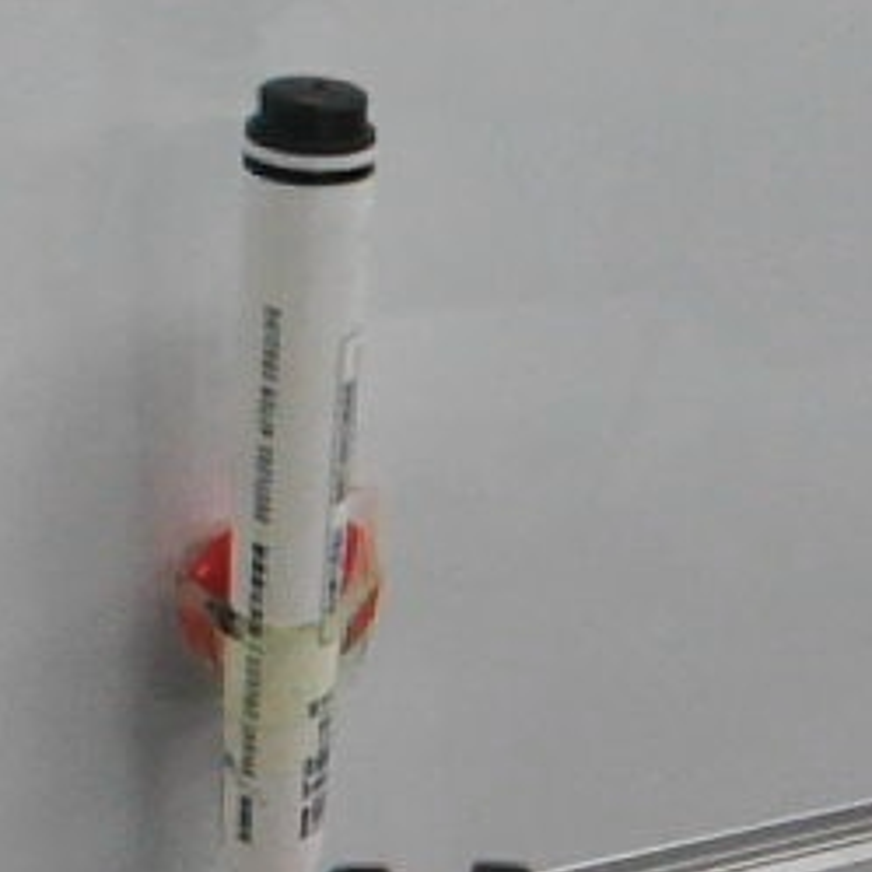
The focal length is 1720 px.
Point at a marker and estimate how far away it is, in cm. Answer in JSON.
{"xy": [306, 159], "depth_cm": 19.4}
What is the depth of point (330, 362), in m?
0.21
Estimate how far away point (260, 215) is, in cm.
19.8
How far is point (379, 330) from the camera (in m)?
0.24
